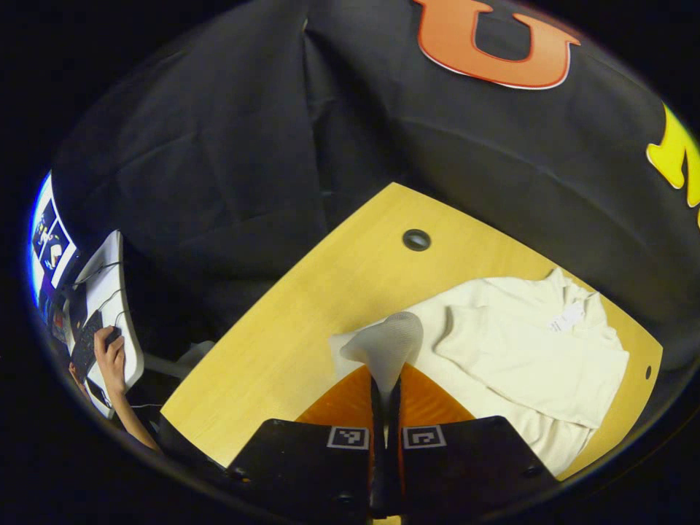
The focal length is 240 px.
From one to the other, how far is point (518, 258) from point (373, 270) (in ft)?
0.92

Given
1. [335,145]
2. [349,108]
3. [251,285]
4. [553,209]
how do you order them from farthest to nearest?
[251,285] > [335,145] > [349,108] > [553,209]

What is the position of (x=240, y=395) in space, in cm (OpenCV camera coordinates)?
(-16.5, 20.7, 25.2)

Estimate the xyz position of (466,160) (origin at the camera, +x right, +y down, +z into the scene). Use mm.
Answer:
(211, -224, 362)

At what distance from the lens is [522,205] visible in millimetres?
342

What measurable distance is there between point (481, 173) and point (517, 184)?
0.242ft

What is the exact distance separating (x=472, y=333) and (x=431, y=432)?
0.25m

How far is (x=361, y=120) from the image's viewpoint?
0.46 metres

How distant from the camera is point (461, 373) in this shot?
0.24m

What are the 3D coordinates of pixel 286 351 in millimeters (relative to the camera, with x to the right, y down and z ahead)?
(-93, 137, 295)

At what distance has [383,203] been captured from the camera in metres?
0.48

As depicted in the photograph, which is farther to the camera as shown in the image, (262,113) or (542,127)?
(262,113)

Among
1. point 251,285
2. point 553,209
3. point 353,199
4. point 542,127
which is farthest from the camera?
point 251,285

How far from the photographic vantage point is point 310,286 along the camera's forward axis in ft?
1.18

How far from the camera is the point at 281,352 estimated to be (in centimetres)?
29.4

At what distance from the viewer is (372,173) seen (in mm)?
583

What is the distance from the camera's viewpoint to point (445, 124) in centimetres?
33.4

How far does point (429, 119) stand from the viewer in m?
0.35

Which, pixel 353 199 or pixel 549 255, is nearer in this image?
pixel 549 255

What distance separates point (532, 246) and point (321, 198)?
61.5cm

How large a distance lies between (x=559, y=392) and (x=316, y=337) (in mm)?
376

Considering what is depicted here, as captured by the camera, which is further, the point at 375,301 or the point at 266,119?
the point at 266,119

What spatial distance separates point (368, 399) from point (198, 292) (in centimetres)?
98.2
